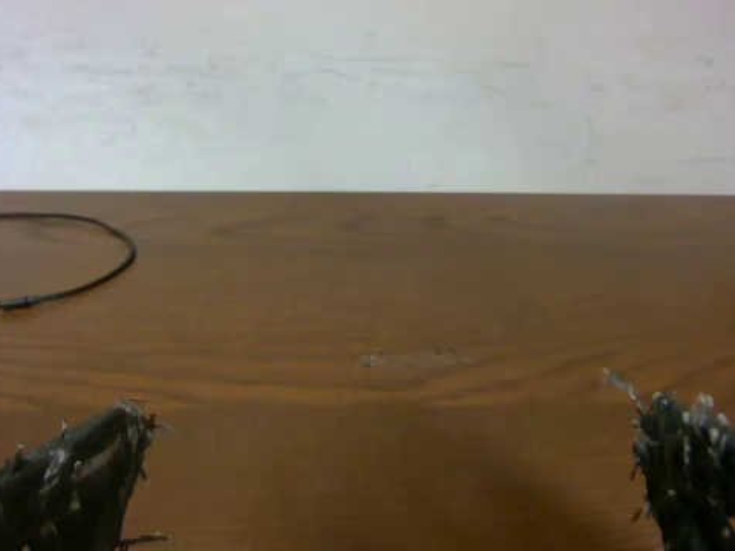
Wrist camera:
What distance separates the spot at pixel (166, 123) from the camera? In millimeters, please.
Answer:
562
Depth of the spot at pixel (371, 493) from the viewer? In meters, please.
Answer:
0.267
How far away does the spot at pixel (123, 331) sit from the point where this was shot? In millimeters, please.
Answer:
382
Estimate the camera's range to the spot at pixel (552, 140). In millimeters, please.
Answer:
576
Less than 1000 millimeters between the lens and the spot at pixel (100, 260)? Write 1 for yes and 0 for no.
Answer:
1
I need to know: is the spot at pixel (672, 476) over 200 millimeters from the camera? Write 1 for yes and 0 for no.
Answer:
0
